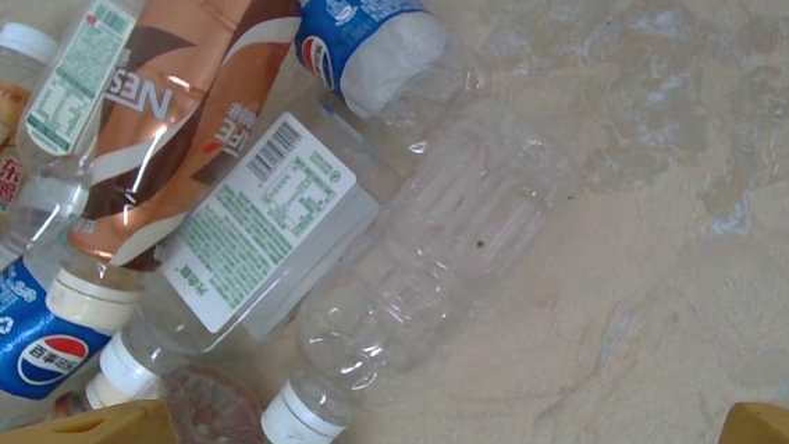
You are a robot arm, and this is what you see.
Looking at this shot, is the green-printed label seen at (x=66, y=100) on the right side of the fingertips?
No.
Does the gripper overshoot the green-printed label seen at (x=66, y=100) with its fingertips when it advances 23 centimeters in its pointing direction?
Yes.
